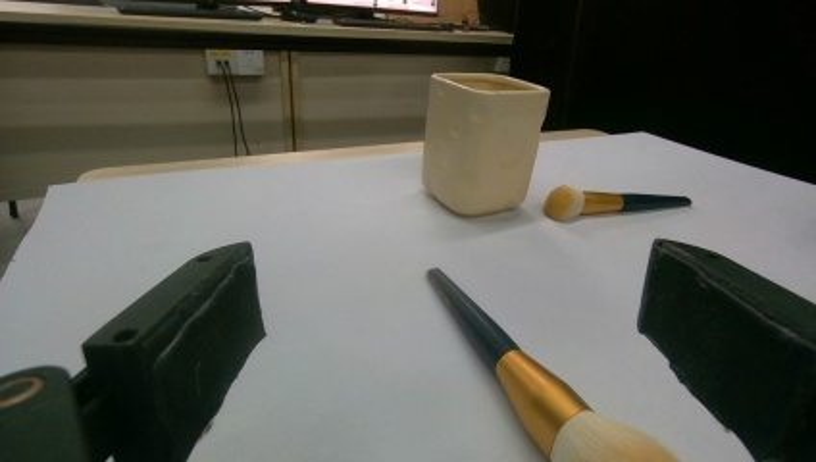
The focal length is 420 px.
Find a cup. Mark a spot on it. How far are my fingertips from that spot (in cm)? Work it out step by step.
Where the fingertips would meet: pixel (444, 258), depth ~ 11.4 cm
Cup: pixel (485, 106), depth ~ 31.7 cm
Ahead = object depth - fingertip depth = 31.7 - 11.4 = 20.3 cm
Right of the fingertips ~ 4.9 cm
Down from the fingertips ~ -10.2 cm
Total distance = sqrt(ahead**2 + right**2 + down**2) = sqrt(20.3**2 + 4.9**2 + (-10.2)**2) = 23.2 cm
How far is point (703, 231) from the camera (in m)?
0.381
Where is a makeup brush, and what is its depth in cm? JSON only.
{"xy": [576, 436], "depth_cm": 15.4}
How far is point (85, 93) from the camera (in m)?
1.174
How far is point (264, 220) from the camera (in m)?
0.340
